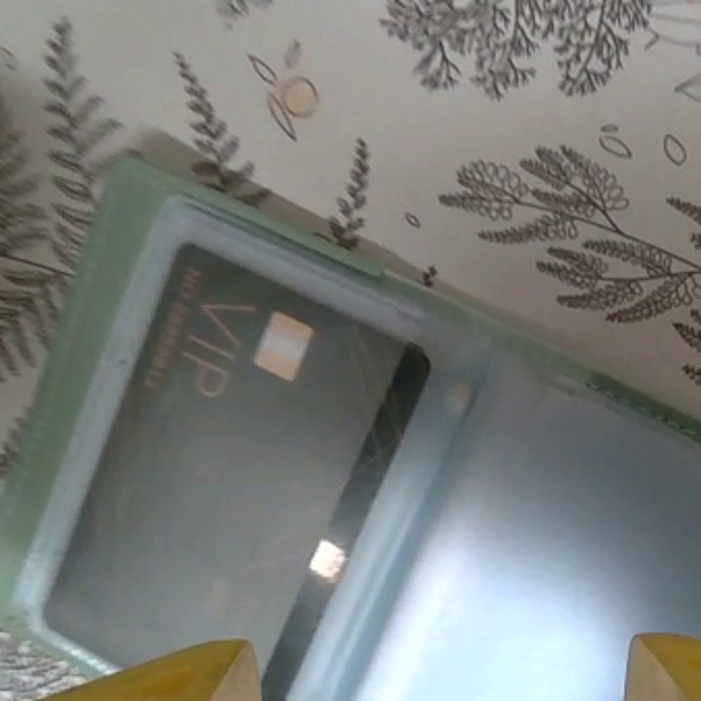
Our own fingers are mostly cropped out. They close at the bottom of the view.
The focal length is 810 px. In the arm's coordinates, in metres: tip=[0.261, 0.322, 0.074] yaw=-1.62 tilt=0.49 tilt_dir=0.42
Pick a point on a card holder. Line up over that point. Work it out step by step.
Card holder: at (637, 554)
Spot straight below the gripper: (509, 559)
Gap right in the picture ≈ 0.023 m
Gap up in the picture ≈ 0.002 m
Picture right, in the arm's axes = (cos(yaw), sin(yaw)) = (cos(-1.62), sin(-1.62)) = (-0.049, -0.999)
Picture up, in the arm's axes = (-sin(yaw), cos(yaw)) = (0.999, -0.049)
Move = gap right × picture right + gap up × picture up = 0.023 × (-0.049, -0.999) + 0.002 × (0.999, -0.049) = (0.001, -0.023) m
New position = tip + move = (0.261, 0.322) + (0.001, -0.023) = (0.262, 0.299) m
Length of the move = √(0.001² + (-0.023)²) = 0.023 m
Lined up already (within 0.02 m)? 0.023 ≥ 0.02, so no
